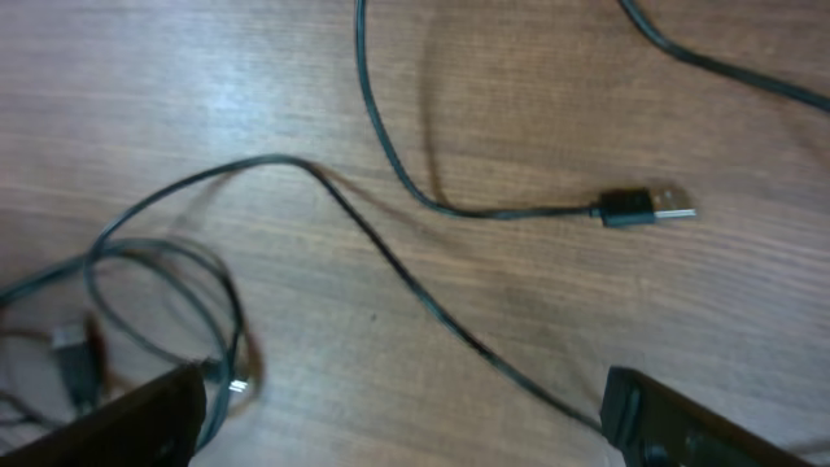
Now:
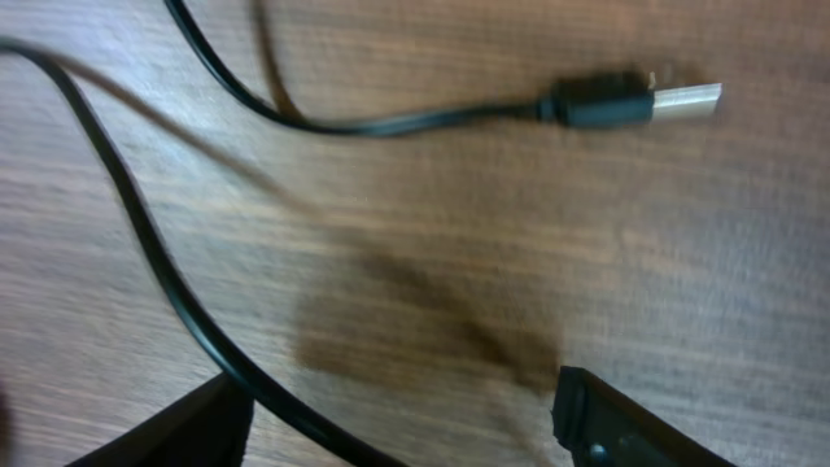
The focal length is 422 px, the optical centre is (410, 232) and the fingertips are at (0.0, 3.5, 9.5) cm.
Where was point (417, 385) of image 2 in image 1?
[509, 360]
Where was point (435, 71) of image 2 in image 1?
[529, 185]
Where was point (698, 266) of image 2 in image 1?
[688, 302]
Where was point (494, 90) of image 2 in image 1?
[564, 197]
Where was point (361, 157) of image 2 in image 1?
[483, 229]
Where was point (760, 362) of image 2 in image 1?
[727, 361]
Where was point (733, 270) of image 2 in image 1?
[711, 305]
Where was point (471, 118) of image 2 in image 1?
[550, 212]
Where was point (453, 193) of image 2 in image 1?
[537, 252]
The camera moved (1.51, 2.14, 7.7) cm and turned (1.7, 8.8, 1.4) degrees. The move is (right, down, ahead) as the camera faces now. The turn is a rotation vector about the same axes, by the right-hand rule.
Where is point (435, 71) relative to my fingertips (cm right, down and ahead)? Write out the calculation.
Match in image 1: (529, 185)
Lens distortion: small
With the camera's turn undone = (529, 185) rotated by (-1.7, -8.8, -1.4) degrees = (460, 197)
Parallax in y = 197 - 71 = 126 px
Pixels from centre = 197 - 232 = -35 px
Depth = (focal length × move down - pixels from centre × move ahead) / parallax = (422 × 2.14 - (-35) × 7.7) / 126 = (903.08 - (-269.5)) / 126 = 1172.58 / 126 = 9.3 cm
Right of the camera = (x - centre x) × depth / focal length = (435 - 410) × 9.3 / 422 = 0.6 cm
Down from the camera = (y - centre y) × depth / focal length = (71 - 232) × 9.3 / 422 = -3.5 cm
From the fingertips = (right, down, depth) - fingertips = (0.6, -3.5, 9.3) - (0.0, 3.5, 9.5) = (0.6, -7.0, -0.2) cm
Between the fingers? no
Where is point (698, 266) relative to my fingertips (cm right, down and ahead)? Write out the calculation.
Match in image 1: (688, 302)
Lens distortion: small
With the camera's turn undone = (688, 302) rotated by (-1.7, -8.8, -1.4) degrees = (606, 303)
Parallax in x = 606 - 698 = -92 px
Pixels from centre = 606 - 410 = 196 px
Depth = (focal length × move right - pixels from centre × move ahead) / parallax = (422 × 1.51 - 196 × 7.7) / (-92) = (637.22 - 1509.2) / (-92) = -871.98 / (-92) = 9.5 cm
Right of the camera = (x - centre x) × depth / focal length = (698 - 410) × 9.5 / 422 = 6.5 cm
Down from the camera = (y - centre y) × depth / focal length = (266 - 232) × 9.5 / 422 = 0.8 cm
From the fingertips = (right, down, depth) - fingertips = (6.5, 0.8, 9.5) - (0.0, 3.5, 9.5) = (6.5, -2.7, 0.0) cm
Between the fingers? no
